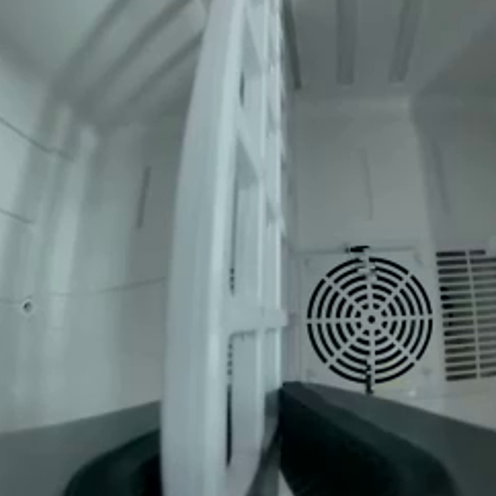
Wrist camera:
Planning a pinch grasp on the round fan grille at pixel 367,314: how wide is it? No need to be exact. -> About 82 millimeters.
